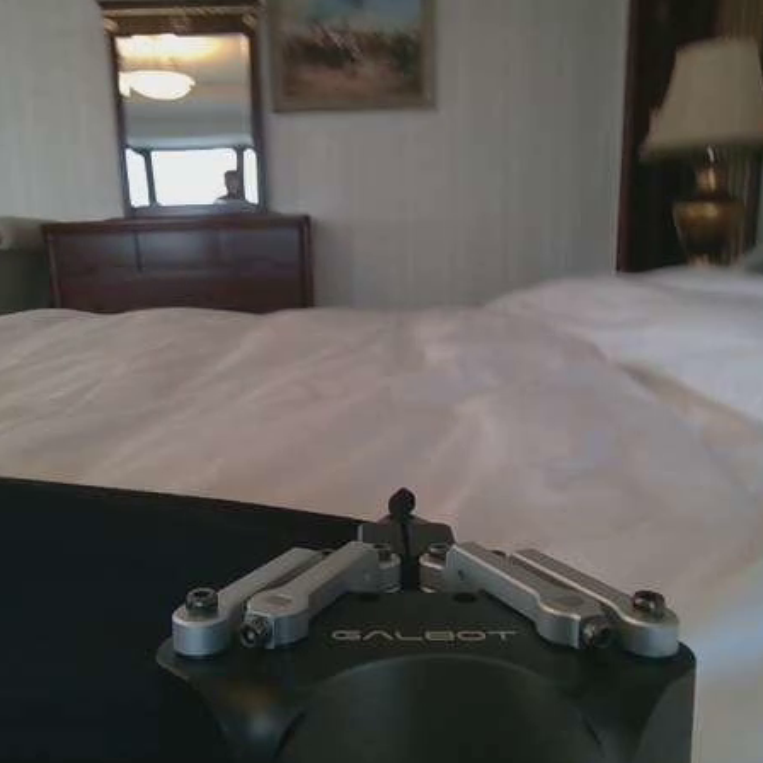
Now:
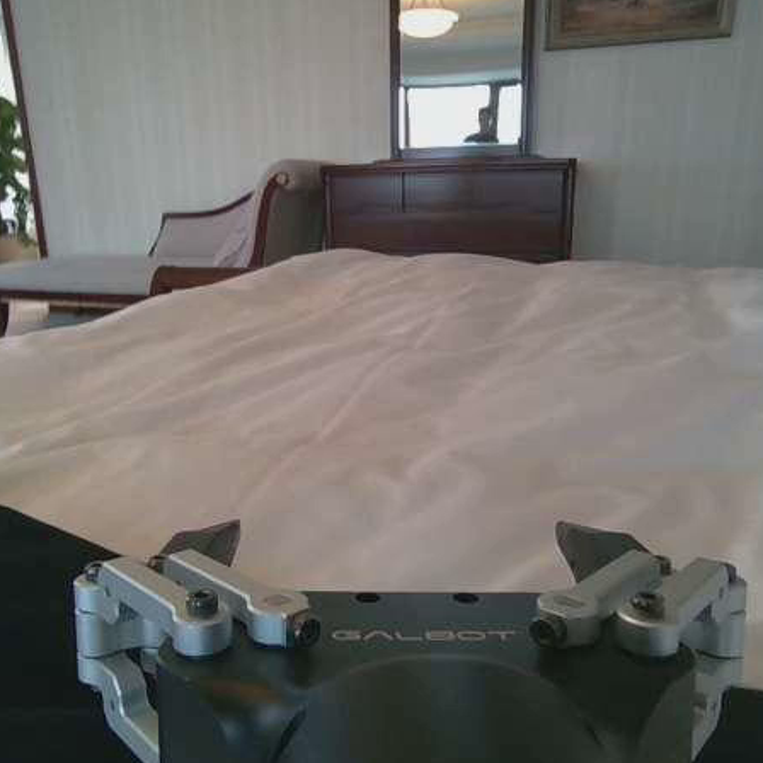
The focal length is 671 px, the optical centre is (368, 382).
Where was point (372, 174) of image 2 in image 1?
[100, 232]
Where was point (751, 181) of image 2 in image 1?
[467, 235]
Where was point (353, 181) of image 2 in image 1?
[80, 240]
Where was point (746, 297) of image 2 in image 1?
[443, 333]
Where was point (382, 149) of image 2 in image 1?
[113, 207]
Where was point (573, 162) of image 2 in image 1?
[307, 219]
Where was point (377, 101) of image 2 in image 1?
[104, 158]
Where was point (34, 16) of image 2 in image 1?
out of view
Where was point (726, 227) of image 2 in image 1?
[451, 276]
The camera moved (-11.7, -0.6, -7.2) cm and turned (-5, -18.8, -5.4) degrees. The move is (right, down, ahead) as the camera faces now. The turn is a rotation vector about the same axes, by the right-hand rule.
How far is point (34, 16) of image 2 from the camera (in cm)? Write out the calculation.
In image 1: out of view, so can't triangulate
Estimated depth: about 384.5 cm
